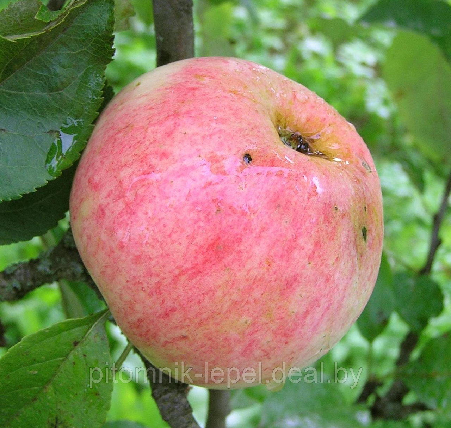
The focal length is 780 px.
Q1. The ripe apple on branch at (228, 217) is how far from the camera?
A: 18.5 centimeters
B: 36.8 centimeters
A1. A

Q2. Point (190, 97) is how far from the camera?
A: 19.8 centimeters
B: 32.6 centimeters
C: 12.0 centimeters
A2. A

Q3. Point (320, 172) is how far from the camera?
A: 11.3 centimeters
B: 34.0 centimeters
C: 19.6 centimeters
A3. C

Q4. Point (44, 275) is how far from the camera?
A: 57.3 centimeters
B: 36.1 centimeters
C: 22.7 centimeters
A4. C

